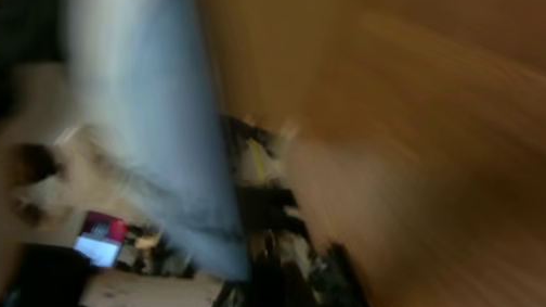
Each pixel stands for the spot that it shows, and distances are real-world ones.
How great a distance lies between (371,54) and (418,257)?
16.84 inches

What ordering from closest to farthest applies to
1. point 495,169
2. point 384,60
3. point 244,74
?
1. point 495,169
2. point 384,60
3. point 244,74

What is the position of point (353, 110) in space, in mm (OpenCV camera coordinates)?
(164, -88, 710)

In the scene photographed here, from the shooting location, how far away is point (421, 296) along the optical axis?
43.0 centimetres

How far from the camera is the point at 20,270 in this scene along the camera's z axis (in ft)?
1.047

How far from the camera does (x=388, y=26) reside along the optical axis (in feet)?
2.257

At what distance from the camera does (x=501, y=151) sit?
39.4cm

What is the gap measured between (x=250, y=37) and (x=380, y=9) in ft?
0.971

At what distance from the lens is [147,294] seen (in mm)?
361

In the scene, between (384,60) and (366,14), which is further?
(366,14)

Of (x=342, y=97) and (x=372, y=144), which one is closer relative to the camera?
(x=372, y=144)

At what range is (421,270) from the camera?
1.447ft

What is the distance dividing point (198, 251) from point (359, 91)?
0.675 m

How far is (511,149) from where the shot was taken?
1.256 feet

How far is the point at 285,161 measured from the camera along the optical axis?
0.941 meters

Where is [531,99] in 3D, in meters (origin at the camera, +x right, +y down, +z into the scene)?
(0.286, -0.060, 0.379)

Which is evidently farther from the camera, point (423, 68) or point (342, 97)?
point (342, 97)

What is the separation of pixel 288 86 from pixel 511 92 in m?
0.560

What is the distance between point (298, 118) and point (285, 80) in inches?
4.45

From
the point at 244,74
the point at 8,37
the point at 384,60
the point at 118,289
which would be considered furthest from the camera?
the point at 244,74

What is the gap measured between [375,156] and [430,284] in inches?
9.15

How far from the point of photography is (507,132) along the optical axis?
39.2 cm

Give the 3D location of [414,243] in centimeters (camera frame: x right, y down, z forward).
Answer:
(18.9, 12.0, 46.6)
